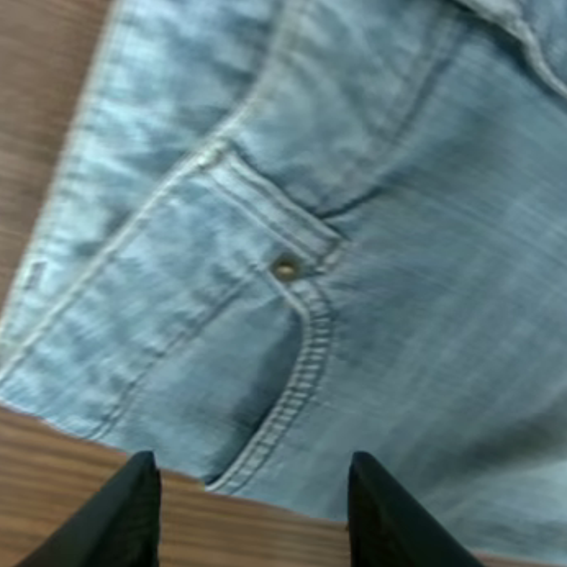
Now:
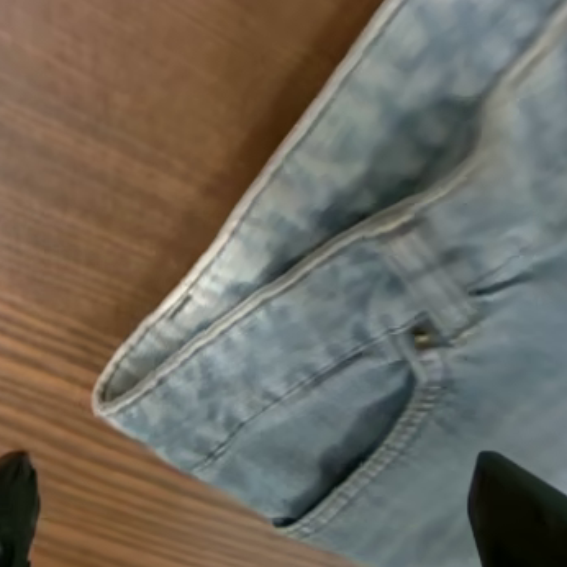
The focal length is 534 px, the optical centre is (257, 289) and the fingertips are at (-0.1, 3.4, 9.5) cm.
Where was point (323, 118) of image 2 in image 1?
[116, 62]
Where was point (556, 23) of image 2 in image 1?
out of view
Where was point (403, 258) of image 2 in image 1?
[233, 187]
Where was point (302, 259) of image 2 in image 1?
[137, 207]
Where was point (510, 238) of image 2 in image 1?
[340, 151]
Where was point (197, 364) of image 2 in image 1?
[63, 329]
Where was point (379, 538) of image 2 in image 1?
[313, 483]
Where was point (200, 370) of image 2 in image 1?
[68, 334]
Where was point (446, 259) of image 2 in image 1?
[279, 183]
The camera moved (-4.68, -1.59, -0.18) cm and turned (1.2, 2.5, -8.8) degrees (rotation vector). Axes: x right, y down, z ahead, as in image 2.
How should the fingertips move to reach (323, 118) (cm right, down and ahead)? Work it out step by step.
Same point in image 1: (116, 62)
Lens distortion: small
With the camera's turn undone = (116, 62) rotated by (-1.2, -2.5, 8.8) degrees = (128, 52)
Shift in x = 128 − 323 = -195 px
Pixels from centre = 128 − 257 = -129 px
Depth = (focal length × move right − pixels from centre × move ahead) ÷ shift = (534 × (-4.68) − (-129) × (-0.18)) ÷ (-195) = (-2499.12 − 23.22) ÷ (-195) = -2522.34 ÷ (-195) = 12.9 cm
Right of the camera = (x − centre x) × depth ÷ focal length = (323 − 257) × 12.9 ÷ 534 = 1.6 cm
Down from the camera = (y − centre y) × depth ÷ focal length = (118 − 289) × 12.9 ÷ 534 = -4.1 cm
From the fingertips = (right, down, depth) − fingertips = (1.6, -4.1, 12.9) − (-0.1, 3.4, 9.5) = (1.7, -7.5, 3.4) cm
Between the fingers? no
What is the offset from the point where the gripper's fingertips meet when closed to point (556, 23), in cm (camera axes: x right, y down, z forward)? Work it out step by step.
Same point in image 1: out of view, so can't triangulate
Estimated depth ≈ 12.4 cm
Right of the camera = (x − centre x) × depth ÷ focal length = (556 − 257) × 12.4 ÷ 534 = 6.9 cm
Down from the camera = (y − centre y) × depth ÷ focal length = (23 − 289) × 12.4 ÷ 534 = -6.2 cm
From the fingertips = (right, down, depth) − fingertips = (6.9, -6.2, 12.4) − (-0.1, 3.4, 9.5) = (7.0, -9.6, 2.9) cm
Between the fingers? no
